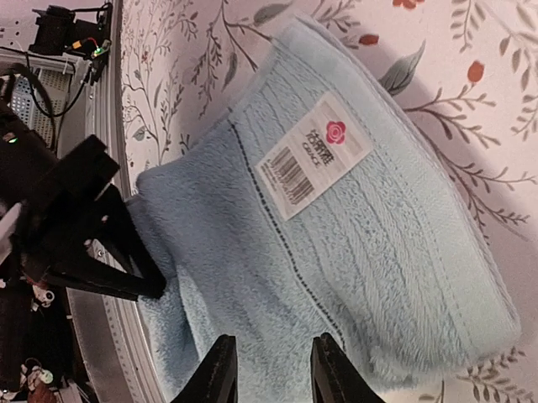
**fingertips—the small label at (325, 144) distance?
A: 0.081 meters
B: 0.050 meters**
A

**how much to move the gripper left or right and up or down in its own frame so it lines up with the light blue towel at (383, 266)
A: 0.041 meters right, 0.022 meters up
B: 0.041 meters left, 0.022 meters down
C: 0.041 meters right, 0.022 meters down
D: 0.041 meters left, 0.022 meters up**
A

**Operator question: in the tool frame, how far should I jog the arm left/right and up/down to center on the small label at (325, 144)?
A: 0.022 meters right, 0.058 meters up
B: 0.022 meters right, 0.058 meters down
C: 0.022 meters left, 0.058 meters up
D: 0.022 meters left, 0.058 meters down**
A

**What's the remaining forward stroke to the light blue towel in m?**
0.017 meters

